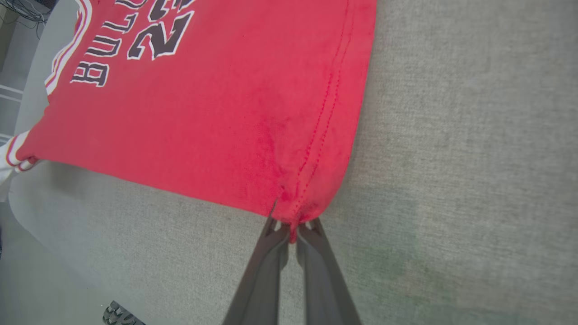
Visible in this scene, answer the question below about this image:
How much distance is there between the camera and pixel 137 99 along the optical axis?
16.9 cm

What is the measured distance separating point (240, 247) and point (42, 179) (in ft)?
1.162

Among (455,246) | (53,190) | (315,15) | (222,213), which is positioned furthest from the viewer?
(53,190)

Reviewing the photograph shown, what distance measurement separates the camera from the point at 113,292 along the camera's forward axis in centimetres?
21.0

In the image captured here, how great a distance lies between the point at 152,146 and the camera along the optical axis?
6.13 inches

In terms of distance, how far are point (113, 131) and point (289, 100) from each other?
146 millimetres

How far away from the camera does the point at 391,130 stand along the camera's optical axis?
4.63 inches

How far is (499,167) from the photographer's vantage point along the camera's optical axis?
0.099 meters

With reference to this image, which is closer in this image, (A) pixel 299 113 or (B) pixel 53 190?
(A) pixel 299 113

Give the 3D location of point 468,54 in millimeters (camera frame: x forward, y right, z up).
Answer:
(108, 91, 64)

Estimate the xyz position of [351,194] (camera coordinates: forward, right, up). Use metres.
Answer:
(0.123, 0.034, -0.008)

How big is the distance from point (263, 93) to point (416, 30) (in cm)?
9.1

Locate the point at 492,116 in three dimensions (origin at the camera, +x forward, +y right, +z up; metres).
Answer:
(0.102, 0.096, 0.030)

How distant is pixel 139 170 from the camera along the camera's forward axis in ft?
0.517

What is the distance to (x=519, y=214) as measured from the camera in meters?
0.094

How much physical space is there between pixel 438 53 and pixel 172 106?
166 mm

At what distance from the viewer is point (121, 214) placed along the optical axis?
209mm

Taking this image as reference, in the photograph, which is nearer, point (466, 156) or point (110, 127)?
point (466, 156)

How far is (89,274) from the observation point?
232mm

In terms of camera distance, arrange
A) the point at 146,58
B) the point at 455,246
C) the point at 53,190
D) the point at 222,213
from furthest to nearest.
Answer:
the point at 53,190
the point at 146,58
the point at 222,213
the point at 455,246

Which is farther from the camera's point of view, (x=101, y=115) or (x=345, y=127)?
(x=101, y=115)

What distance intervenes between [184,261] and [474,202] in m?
0.188

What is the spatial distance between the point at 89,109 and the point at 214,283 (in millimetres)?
185
